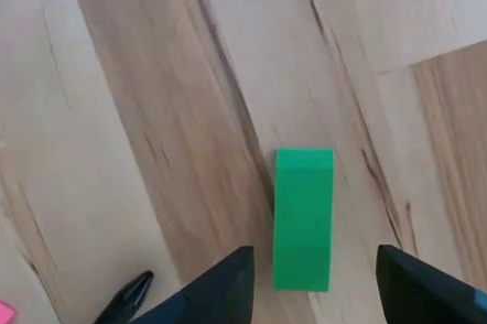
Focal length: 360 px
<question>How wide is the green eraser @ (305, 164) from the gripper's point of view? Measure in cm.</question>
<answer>1.9 centimetres or so.</answer>
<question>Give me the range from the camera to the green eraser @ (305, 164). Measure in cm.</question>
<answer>Close to 11.7 centimetres.</answer>
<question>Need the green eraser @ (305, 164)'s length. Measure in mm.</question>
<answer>My estimate is 48 millimetres.</answer>
